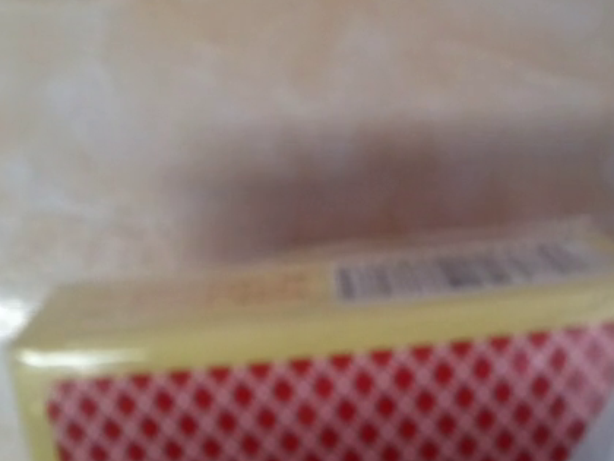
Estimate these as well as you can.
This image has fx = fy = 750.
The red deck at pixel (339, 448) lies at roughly 7 cm from the camera.
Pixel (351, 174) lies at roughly 10 cm from the camera.
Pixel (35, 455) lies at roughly 7 cm from the camera.
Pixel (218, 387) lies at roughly 7 cm from the camera.
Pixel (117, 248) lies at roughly 11 cm from the camera.
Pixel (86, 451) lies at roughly 7 cm from the camera.
